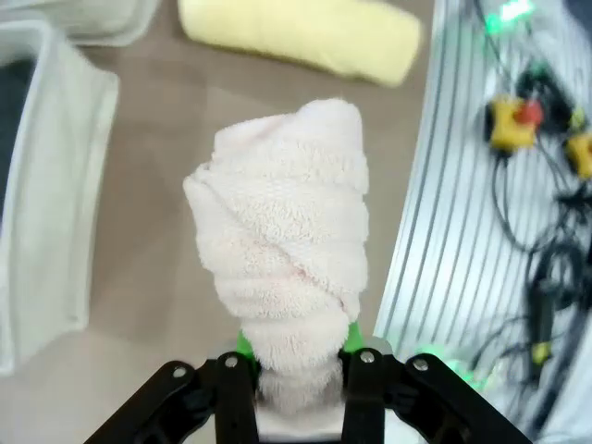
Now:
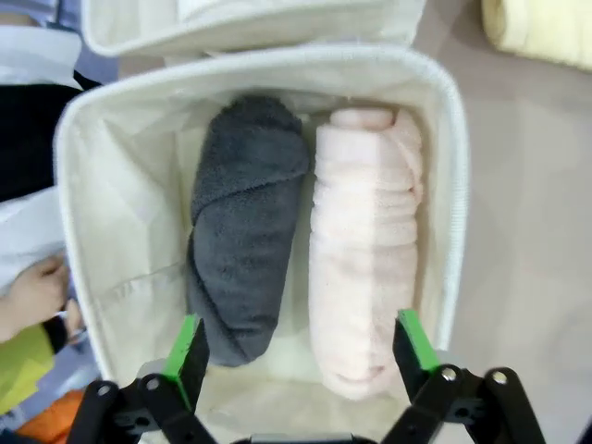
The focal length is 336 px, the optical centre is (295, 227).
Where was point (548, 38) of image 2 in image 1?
[215, 22]
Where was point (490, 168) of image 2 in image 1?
[165, 136]
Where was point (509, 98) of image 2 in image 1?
[198, 82]
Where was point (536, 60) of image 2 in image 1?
[238, 53]
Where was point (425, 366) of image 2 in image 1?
on the gripper
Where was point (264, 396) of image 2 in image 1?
out of view
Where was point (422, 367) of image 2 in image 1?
on the gripper
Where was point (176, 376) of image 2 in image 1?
on the gripper
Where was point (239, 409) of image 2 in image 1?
out of view
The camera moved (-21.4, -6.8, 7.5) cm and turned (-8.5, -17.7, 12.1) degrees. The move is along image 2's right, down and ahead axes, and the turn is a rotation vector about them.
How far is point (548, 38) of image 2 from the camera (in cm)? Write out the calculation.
Same point in image 1: (215, 22)
Lens distortion: too large to triangulate
Depth by eye ≈ 16.1 cm
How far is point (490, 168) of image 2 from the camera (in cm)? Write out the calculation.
Same point in image 1: (165, 136)
Lens distortion: too large to triangulate
Depth by eye ≈ 24.4 cm
